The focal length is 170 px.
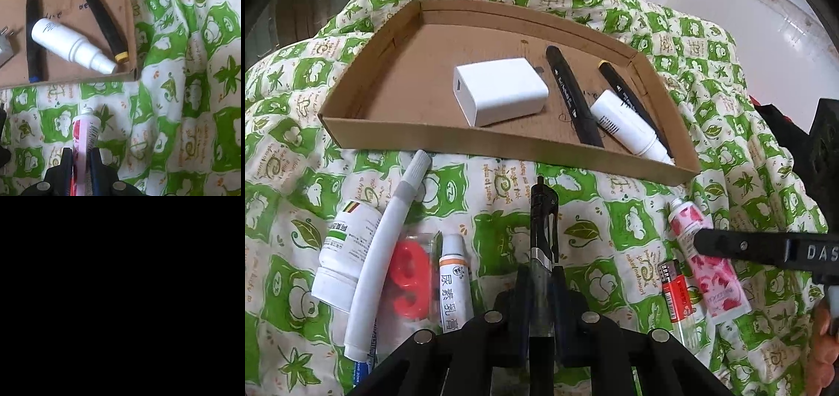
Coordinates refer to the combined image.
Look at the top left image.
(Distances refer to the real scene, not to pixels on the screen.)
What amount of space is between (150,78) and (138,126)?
1.51 inches

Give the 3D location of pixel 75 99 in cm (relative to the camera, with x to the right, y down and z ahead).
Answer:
(-4.5, 0.2, 16.7)

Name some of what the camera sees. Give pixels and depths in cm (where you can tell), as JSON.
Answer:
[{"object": "tray", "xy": [54, 83]}, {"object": "pink flowered tube", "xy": [86, 129], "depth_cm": 11.8}]

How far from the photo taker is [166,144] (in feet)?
0.372

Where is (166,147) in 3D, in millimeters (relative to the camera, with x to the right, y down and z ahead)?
(33, 34, 113)

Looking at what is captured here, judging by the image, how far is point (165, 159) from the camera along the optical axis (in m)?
0.113

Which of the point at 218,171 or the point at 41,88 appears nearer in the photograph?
the point at 218,171

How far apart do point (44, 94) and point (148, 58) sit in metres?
0.116

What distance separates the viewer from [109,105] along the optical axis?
16.0 cm

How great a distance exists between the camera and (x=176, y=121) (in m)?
0.114

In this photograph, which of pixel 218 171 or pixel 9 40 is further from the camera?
pixel 9 40

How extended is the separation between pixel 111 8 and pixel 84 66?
83 millimetres

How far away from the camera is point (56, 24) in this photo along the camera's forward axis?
154 mm

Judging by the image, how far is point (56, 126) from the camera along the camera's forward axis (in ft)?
0.541

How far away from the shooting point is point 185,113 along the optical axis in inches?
5.20

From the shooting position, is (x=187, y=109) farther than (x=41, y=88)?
No

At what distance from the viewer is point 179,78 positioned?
11.7cm

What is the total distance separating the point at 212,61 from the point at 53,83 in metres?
0.143
